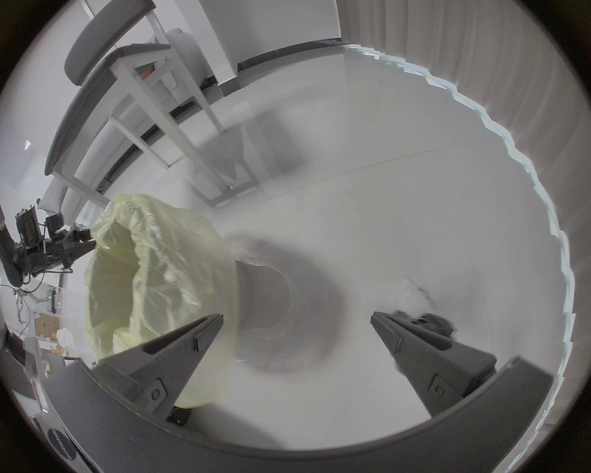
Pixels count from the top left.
> From pixel (231, 169), how far is pixel (356, 367)? Use cm.
60.8 centimetres
> How distant is pixel (331, 303) from pixel (362, 103)? Use cm.
68.9 centimetres
> Distance of pixel (282, 333) from the lens? Use cm.
27.9 centimetres
> Pixel (356, 367) is how far from the camera? Use cm.
22.9 centimetres
